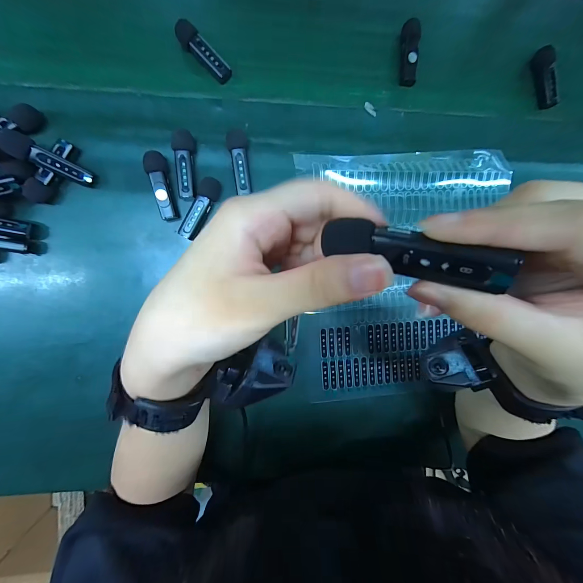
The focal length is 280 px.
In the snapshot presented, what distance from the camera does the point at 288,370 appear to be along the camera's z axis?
0.160 meters

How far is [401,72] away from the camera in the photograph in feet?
0.987

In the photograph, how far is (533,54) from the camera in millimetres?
323

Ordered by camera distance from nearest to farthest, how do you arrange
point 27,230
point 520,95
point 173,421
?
point 173,421, point 27,230, point 520,95

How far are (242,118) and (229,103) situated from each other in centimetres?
2.0

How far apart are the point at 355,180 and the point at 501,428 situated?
264 mm

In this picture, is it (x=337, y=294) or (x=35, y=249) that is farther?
(x=35, y=249)

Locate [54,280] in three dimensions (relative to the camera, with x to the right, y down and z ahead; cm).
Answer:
(-23.8, -1.1, 27.7)

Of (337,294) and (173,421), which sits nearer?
(337,294)

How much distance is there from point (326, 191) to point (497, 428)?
264 mm

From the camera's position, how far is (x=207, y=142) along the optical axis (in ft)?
0.928

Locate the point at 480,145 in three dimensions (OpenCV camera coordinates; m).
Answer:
(0.213, -0.164, 0.310)

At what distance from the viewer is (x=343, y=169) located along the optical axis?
28.2 centimetres

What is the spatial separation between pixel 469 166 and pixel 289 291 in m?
0.307

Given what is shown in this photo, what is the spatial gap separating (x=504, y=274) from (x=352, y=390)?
256mm

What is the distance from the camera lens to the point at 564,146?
0.327 metres

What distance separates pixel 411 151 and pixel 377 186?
5.8 centimetres

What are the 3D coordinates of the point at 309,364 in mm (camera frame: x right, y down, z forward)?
(20, 81, 308)

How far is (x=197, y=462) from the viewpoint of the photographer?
9.67 inches

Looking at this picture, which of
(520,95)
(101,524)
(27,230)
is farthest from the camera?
(520,95)

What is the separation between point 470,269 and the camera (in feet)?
0.292

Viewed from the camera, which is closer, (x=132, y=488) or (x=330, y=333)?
(x=132, y=488)

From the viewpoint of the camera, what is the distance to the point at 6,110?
25.3cm
